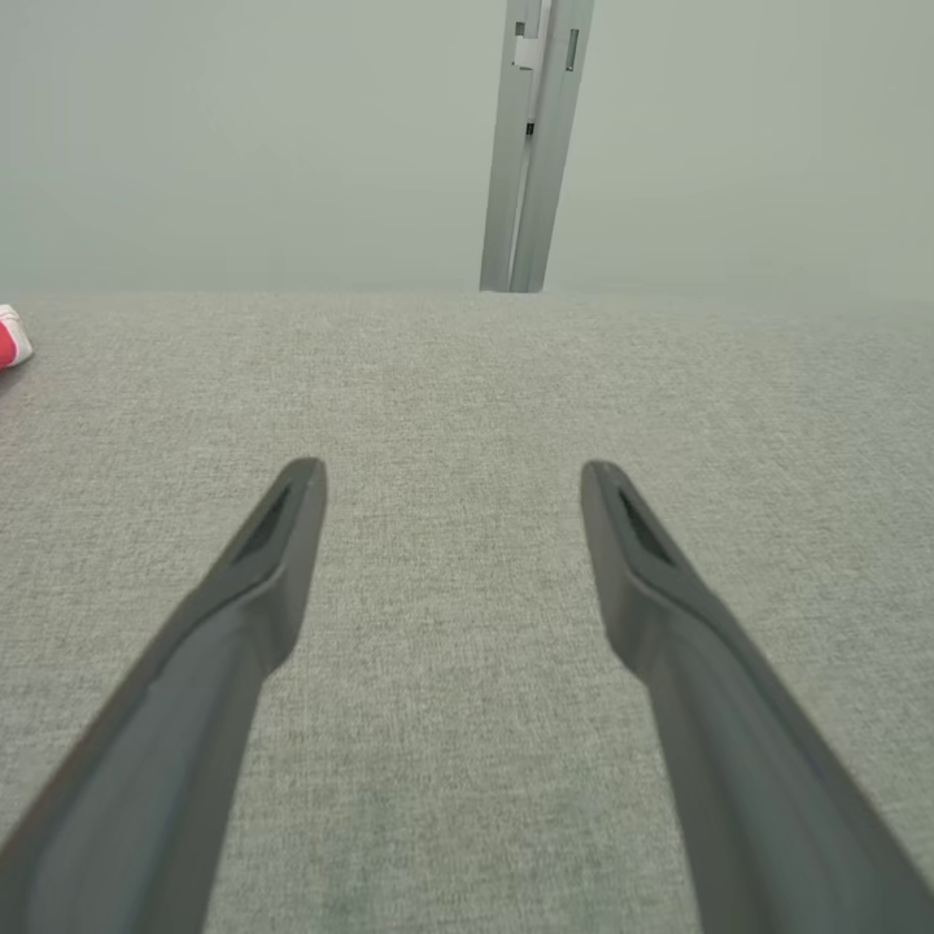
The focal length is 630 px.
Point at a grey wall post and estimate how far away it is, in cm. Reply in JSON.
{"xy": [532, 143], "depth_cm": 64.0}
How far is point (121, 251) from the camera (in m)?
0.66
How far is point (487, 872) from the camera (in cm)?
14.3
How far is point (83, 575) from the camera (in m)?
0.20
